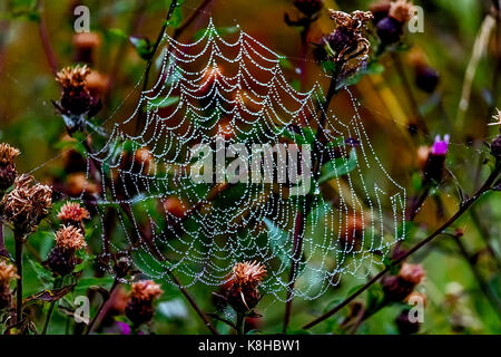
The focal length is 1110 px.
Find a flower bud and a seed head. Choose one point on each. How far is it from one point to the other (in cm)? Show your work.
Flower bud: at (65, 250), depth ≈ 61.7 cm
Seed head: at (245, 286), depth ≈ 62.8 cm
Offset across the image ≈ 10.2 cm
Depth offset = 62.8 − 61.7 = 1.1 cm
Distance = √(offset across the image² + depth offset²) = √(10.2² + 1.1²) = 10.3 cm
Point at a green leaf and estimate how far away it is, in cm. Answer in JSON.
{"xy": [277, 241], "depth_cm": 68.8}
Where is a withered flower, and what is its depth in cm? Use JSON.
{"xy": [349, 42], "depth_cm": 64.3}
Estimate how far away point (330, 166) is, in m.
0.674
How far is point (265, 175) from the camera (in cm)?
69.6
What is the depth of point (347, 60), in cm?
65.0
